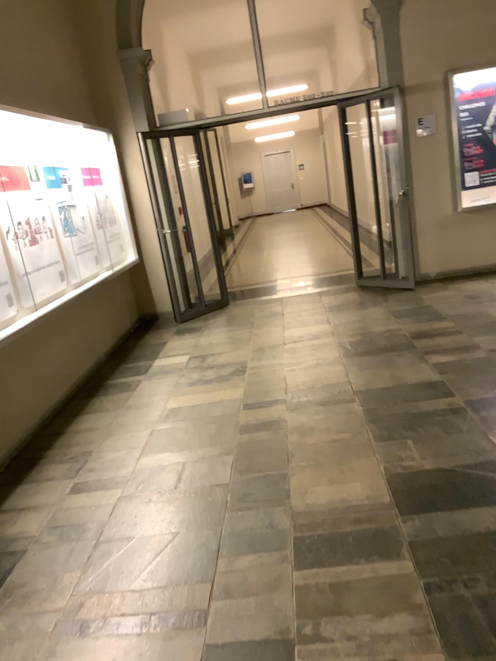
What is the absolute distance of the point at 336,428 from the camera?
321 centimetres

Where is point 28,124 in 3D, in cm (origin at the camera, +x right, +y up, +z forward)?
(-171, 156, 432)

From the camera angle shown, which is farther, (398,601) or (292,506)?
(292,506)

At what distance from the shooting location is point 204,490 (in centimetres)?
279

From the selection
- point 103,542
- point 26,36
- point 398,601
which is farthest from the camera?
point 26,36

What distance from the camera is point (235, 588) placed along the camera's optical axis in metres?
2.08

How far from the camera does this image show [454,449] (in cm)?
276

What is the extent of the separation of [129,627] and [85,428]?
1.99m

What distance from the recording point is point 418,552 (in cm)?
210

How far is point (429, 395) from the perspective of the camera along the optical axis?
11.3 ft

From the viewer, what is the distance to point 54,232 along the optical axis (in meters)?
4.50

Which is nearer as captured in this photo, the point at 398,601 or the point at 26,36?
the point at 398,601

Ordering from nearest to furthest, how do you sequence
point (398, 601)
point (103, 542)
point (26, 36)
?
point (398, 601) < point (103, 542) < point (26, 36)

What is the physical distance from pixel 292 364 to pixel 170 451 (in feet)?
4.70

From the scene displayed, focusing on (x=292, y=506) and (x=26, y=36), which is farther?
(x=26, y=36)

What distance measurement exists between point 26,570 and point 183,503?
0.74 metres

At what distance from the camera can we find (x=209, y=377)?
14.4 feet

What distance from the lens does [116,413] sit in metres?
3.99

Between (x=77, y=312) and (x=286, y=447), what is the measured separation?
2.45 metres

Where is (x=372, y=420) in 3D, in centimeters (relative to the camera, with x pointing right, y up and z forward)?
(73, -57, 322)

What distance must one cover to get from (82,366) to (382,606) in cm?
342

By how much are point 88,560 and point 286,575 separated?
2.91 ft

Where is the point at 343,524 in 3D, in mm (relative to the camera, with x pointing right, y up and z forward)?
(411, -853, 2348)
